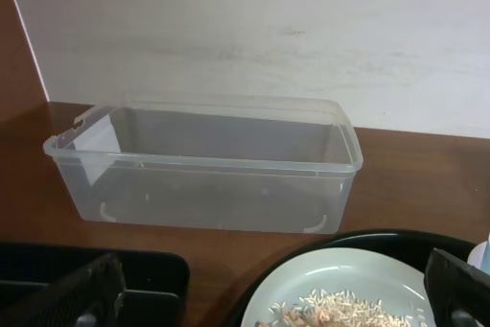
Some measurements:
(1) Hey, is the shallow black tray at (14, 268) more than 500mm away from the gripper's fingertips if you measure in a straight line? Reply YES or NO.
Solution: NO
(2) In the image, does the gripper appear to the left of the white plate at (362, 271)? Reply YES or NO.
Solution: YES
